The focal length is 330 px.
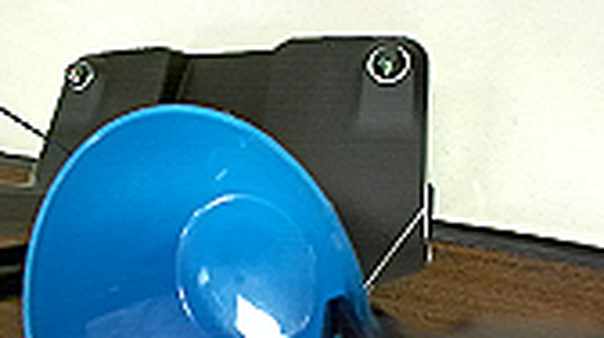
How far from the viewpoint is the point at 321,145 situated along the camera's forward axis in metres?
0.43

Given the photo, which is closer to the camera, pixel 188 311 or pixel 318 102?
pixel 188 311

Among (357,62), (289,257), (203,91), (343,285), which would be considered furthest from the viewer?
(203,91)

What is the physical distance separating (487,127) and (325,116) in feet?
0.97

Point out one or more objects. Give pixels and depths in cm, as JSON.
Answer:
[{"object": "blue bowl", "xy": [188, 224], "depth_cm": 19.3}]

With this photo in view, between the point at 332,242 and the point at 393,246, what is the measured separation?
0.27 m

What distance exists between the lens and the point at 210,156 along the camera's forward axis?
164 mm

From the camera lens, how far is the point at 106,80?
57.7 cm

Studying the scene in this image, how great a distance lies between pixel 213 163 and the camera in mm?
167

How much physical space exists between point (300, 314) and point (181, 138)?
4.17 inches

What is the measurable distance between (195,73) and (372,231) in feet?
1.36

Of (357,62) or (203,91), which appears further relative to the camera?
(203,91)

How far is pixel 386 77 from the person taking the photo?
430 millimetres

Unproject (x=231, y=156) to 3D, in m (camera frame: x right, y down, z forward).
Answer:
(-0.034, -0.006, 0.158)

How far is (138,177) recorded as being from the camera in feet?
0.55

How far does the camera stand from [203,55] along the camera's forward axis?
1.940 feet

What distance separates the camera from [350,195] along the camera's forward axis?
408 mm

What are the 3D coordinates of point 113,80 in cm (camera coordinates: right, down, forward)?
(-33.1, -15.5, 57.2)
